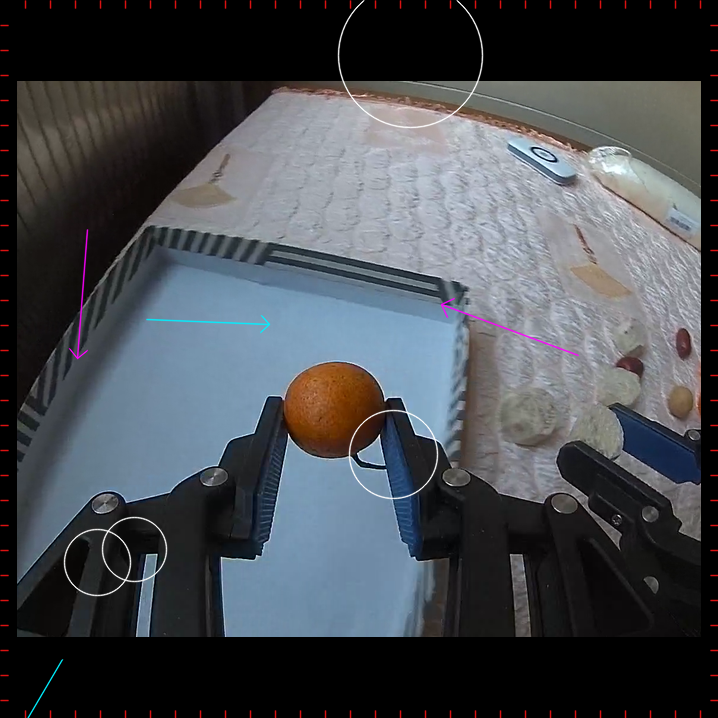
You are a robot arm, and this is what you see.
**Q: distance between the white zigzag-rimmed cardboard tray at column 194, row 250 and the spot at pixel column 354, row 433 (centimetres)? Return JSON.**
{"result_cm": 19.6}

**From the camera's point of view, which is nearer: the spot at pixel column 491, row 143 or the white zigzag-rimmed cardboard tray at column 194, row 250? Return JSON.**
{"result": "white zigzag-rimmed cardboard tray at column 194, row 250"}

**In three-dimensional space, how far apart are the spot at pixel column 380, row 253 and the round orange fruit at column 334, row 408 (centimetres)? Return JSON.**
{"result_cm": 19.6}

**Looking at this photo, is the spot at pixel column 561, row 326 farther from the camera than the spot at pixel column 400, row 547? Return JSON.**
{"result": true}

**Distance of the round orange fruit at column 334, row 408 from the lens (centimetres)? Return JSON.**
{"result_cm": 10.4}

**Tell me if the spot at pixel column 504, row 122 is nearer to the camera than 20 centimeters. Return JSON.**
{"result": false}

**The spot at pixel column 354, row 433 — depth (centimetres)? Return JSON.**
{"result_cm": 10.6}

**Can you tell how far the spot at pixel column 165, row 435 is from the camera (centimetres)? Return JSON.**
{"result_cm": 18.2}

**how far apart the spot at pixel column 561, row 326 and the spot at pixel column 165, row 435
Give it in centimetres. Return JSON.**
{"result_cm": 28.1}

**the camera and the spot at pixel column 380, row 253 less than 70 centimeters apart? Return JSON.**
{"result": true}

